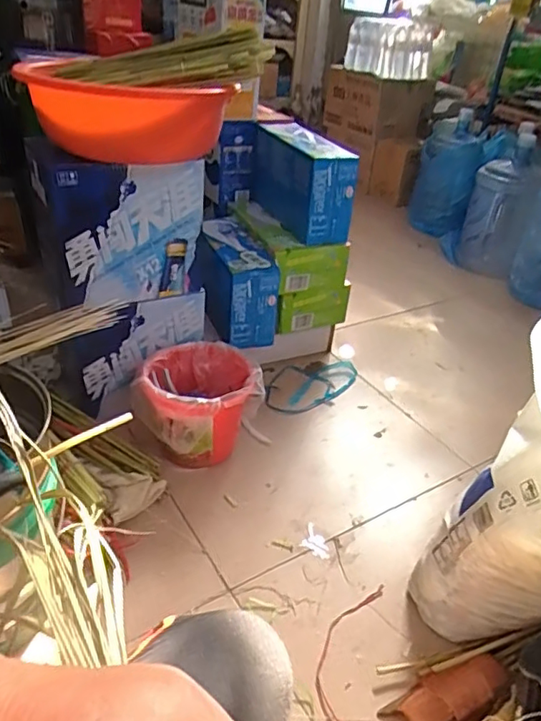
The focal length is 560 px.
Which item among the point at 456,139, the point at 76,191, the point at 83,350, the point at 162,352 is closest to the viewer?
the point at 76,191

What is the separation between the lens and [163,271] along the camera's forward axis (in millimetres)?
1112

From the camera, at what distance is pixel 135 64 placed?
3.316ft

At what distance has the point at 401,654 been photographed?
2.767 feet

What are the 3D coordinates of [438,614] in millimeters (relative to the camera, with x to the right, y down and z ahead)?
(260, 393, 866)

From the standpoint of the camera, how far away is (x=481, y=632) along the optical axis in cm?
84.4

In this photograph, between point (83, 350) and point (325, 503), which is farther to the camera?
point (83, 350)

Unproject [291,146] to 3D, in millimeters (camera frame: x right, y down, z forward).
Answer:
(49, -499, 1304)

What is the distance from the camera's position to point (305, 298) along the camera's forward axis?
1393 mm

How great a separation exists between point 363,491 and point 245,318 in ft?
1.523

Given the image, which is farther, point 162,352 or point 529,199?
point 529,199

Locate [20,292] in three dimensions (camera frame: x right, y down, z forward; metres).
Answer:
(-0.551, -0.149, 1.231)

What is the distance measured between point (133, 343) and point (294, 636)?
0.644m

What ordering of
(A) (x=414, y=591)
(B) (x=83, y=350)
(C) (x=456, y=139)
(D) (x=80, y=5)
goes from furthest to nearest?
(C) (x=456, y=139) → (D) (x=80, y=5) → (B) (x=83, y=350) → (A) (x=414, y=591)

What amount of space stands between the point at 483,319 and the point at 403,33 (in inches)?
58.47

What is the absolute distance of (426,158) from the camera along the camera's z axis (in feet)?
8.192

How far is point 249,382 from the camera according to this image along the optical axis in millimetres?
1073

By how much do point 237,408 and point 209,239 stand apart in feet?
1.631

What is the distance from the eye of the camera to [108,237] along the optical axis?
101.9 centimetres

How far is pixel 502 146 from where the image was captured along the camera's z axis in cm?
207.0

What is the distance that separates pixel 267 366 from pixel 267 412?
0.174 m

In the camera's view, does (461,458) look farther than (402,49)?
No

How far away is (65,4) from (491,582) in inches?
77.97
